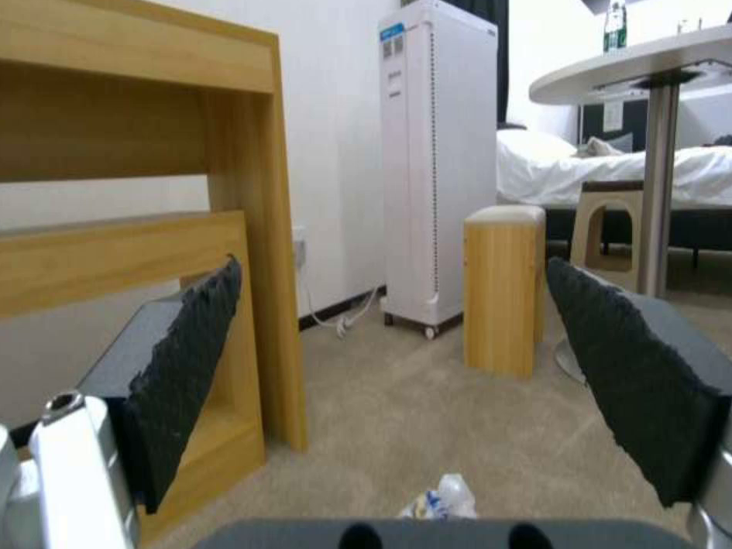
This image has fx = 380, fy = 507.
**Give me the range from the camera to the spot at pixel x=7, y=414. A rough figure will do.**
I'd estimate 1.04 metres.

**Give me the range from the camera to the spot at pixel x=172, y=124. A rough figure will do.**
I'd estimate 0.99 metres.

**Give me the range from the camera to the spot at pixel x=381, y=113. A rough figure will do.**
I'd estimate 1.58 metres.

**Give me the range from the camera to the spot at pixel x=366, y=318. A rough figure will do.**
I'd estimate 1.84 metres.

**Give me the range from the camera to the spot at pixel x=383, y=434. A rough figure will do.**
I'd estimate 1.01 metres.

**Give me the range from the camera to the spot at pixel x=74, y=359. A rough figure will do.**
I'd estimate 1.14 metres.

